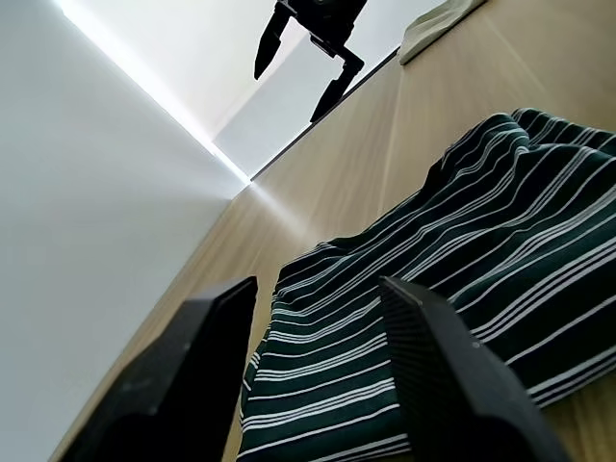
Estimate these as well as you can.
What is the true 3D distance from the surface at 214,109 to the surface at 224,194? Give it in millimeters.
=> 246 millimeters
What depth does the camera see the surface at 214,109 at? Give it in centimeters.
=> 85.2 centimeters
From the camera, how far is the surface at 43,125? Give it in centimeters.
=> 60.5 centimeters
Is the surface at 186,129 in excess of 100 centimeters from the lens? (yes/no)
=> No
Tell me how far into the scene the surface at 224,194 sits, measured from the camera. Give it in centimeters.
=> 90.7 centimeters
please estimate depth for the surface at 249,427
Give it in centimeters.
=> 20.1 centimeters
